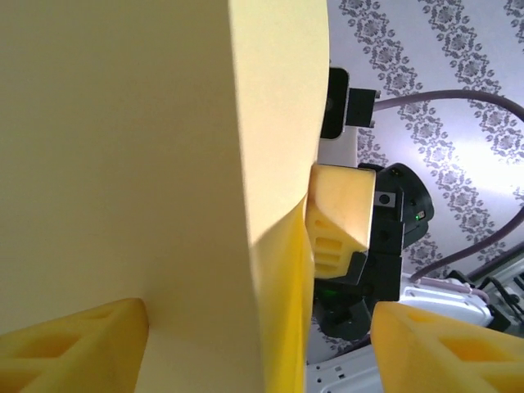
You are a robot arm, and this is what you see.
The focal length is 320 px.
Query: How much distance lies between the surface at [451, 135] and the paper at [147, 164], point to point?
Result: 745 mm.
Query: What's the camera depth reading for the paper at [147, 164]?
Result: 85 mm.
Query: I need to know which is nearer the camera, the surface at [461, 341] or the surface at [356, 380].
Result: The surface at [461, 341].
